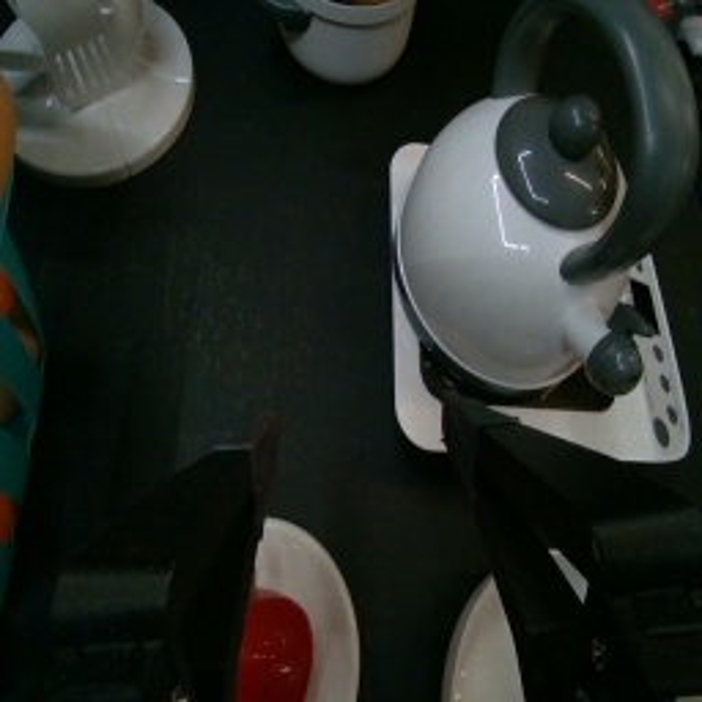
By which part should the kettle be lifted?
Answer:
By its arched grey handle.
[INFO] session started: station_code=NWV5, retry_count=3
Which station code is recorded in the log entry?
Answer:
NWV5
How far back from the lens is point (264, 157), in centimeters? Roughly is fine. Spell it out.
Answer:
Thirty centimetres
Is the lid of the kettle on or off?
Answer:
The lid is on the kettle.
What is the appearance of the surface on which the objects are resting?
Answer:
The objects are resting on a dark, nearly black surface.
